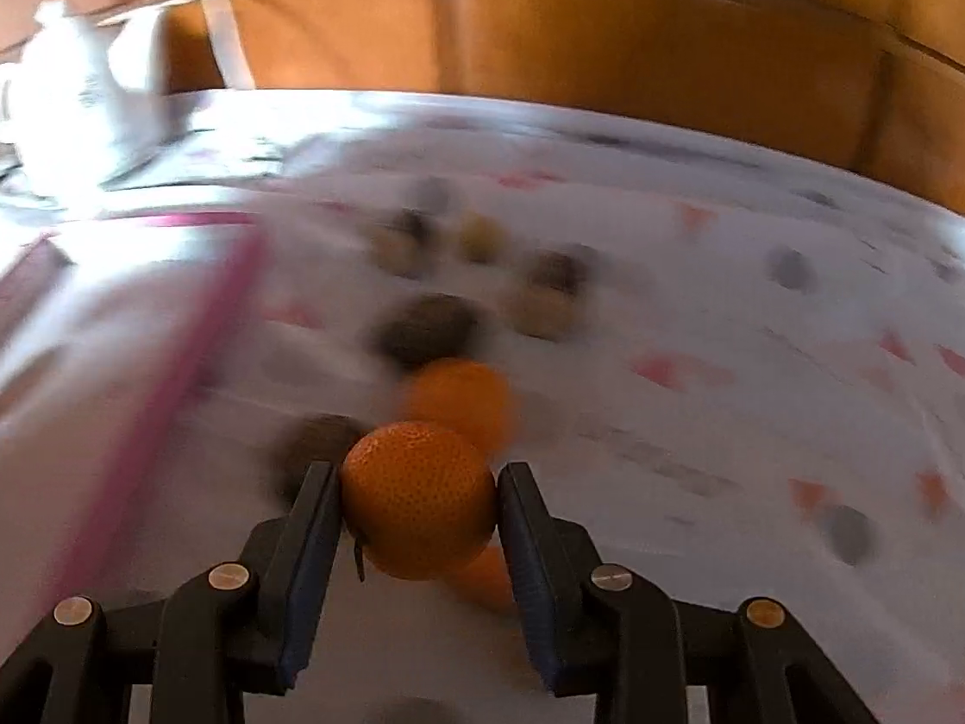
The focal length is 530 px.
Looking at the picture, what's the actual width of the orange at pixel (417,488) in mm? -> About 33 mm.
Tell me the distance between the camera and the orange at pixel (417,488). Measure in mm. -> Its depth is about 108 mm.
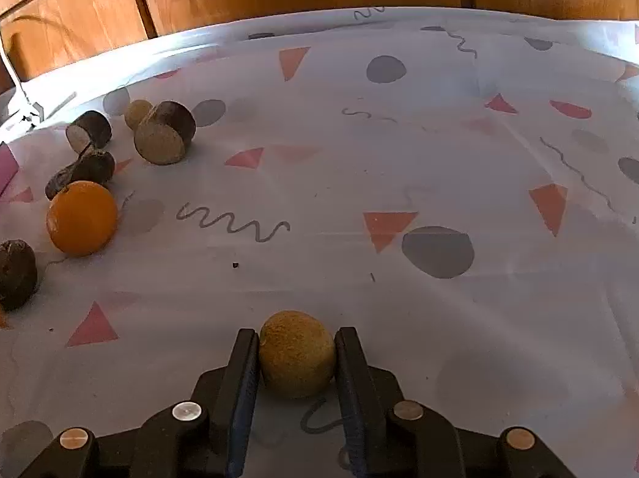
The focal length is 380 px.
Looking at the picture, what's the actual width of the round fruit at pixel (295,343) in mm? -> About 23 mm.
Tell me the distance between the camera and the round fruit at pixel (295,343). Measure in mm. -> Its depth is about 106 mm.
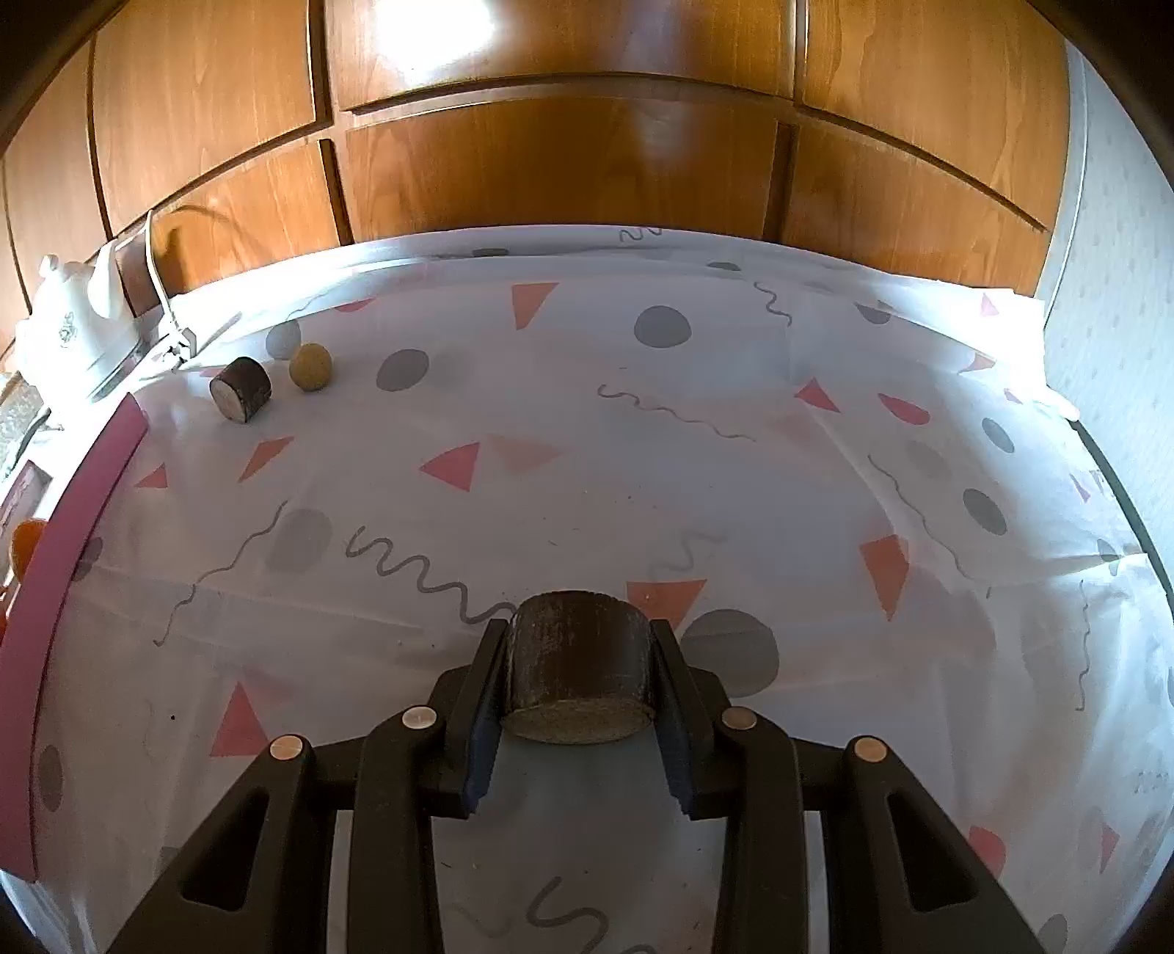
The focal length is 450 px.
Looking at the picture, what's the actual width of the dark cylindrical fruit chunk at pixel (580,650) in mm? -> About 32 mm.
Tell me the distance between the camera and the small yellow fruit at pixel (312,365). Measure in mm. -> Its depth is about 206 mm.
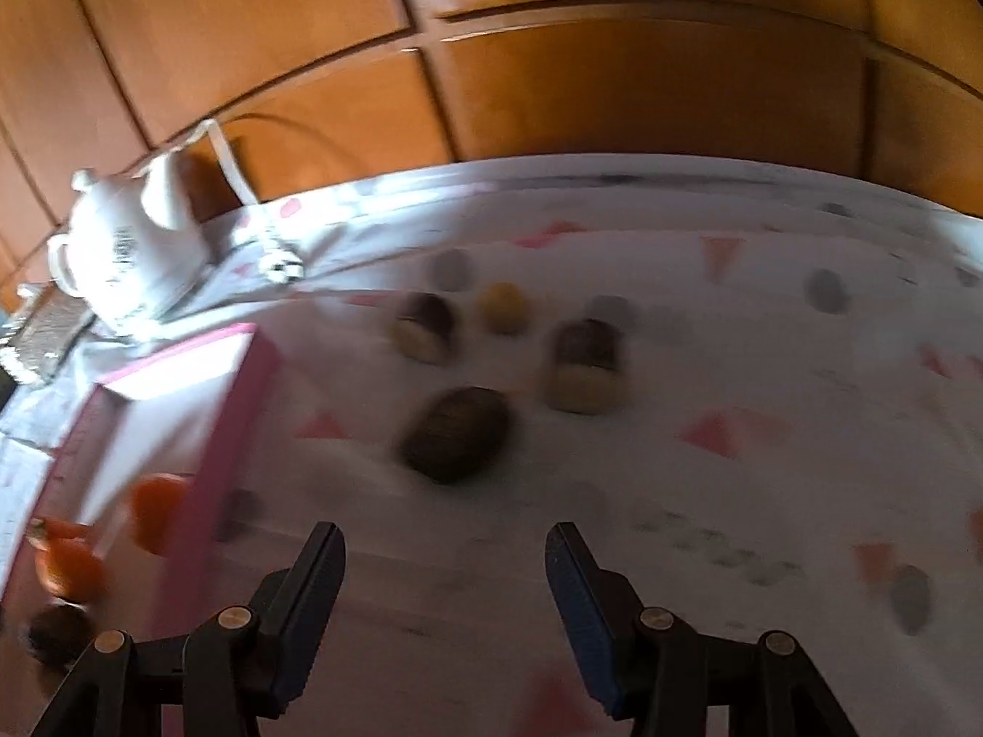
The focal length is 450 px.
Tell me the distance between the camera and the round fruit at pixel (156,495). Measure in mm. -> Its depth is about 168 mm.
